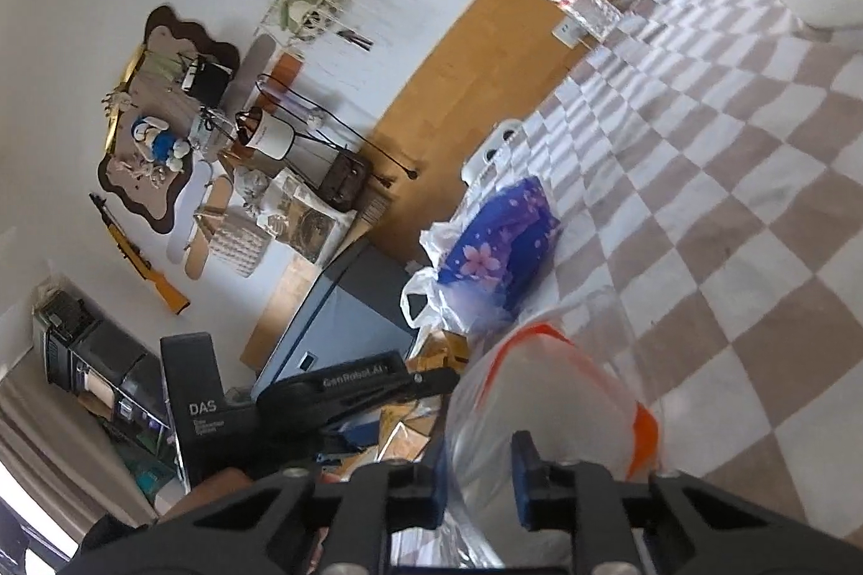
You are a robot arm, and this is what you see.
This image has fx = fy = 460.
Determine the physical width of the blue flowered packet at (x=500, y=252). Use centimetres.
Close to 5.5 cm.
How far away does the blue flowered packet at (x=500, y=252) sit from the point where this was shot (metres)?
Maybe 0.288 m.
